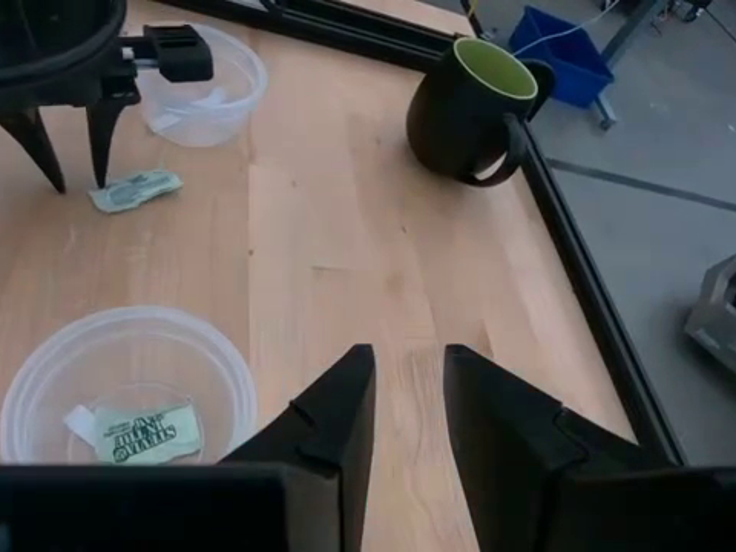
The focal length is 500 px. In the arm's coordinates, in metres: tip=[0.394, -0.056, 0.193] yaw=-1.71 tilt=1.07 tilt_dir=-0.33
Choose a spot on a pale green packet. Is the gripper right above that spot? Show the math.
Pale green packet: pixel (138, 436)
Spot straight below the gripper: (251, 544)
Gap right in the image ≈ -0.067 m
Gap up in the image ≈ 0.044 m
Image right, in the arm's axes = (cos(yaw), sin(yaw)) = (cos(-1.71), sin(-1.71)) = (-0.139, -0.990)
Image up, in the arm's axes = (-sin(yaw), cos(yaw)) = (0.990, -0.139)
Move = gap right × image right + gap up × image up = -0.067 × (-0.139, -0.990) + 0.044 × (0.990, -0.139) = (0.053, 0.060) m
Goal = tip + move = (0.394, -0.056) + (0.053, 0.060) = (0.447, 0.004) m
Length of the move = √(0.053² + 0.060²) = 0.080 m
Lined up (within 0.02 m)? 0.080 ≥ 0.02, so no
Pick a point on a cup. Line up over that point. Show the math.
Cup: pixel (483, 91)
Spot straight below the gripper: (251, 544)
Gap right in the image ≈ 0.128 m
Gap up in the image ≈ 0.323 m
Image right, in the arm's axes = (cos(yaw), sin(yaw)) = (cos(-1.71), sin(-1.71)) = (-0.139, -0.990)
Image up, in the arm's axes = (-sin(yaw), cos(yaw)) = (0.990, -0.139)
Move = gap right × image right + gap up × image up = 0.128 × (-0.139, -0.990) + 0.323 × (0.990, -0.139) = (0.302, -0.172) m
Goal = tip + move = (0.394, -0.056) + (0.302, -0.172) = (0.696, -0.228) m
Length of the move = √(0.302² + (-0.172)²) = 0.348 m
Lined up before moving (within 0.02 m)? 0.348 ≥ 0.02, so no
